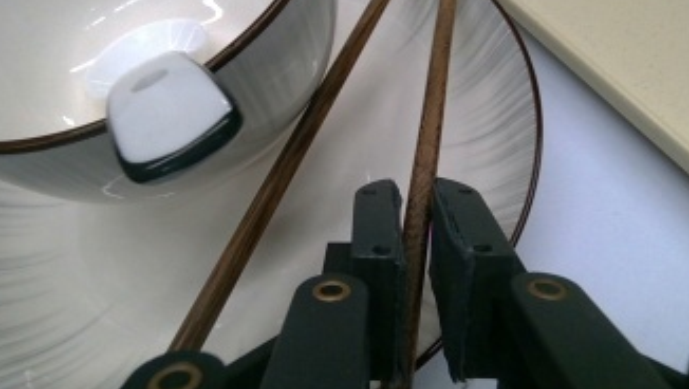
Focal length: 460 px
Measured from the camera, is the point at (440, 189) farther than the white spoon at pixel (172, 115)? yep
Camera distance of the point at (231, 206), in metres? No need to be exact. 0.15 m
please estimate depth for the point at (537, 115)
[metres] No need to be exact. 0.12 m
ok so the point at (373, 305) and the point at (144, 322), which one is further away from the camera in this shot the point at (144, 322)
How far into the scene is the point at (277, 237), counting from the camera, in metres? No need to be exact. 0.14 m
Are the camera and the point at (280, 96) separated by more than 0.07 m? yep
Give an estimate of the distance between the white spoon at pixel (172, 115) and the point at (280, 96). [metres] No need to be exact. 0.04 m
